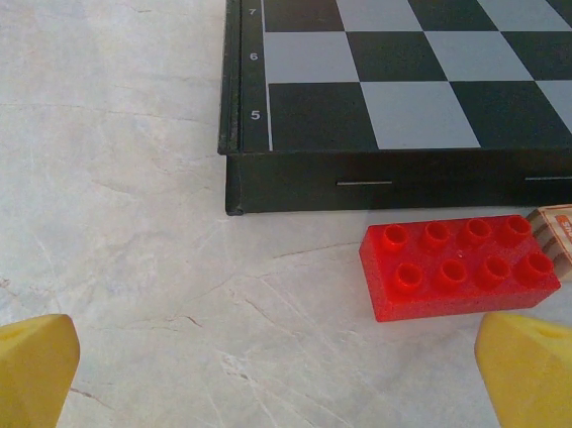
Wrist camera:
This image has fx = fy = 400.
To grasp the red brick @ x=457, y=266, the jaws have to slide right.
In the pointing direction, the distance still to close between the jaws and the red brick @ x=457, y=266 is 4 cm.
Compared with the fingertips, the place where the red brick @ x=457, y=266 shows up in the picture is higher.
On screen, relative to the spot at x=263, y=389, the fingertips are higher.
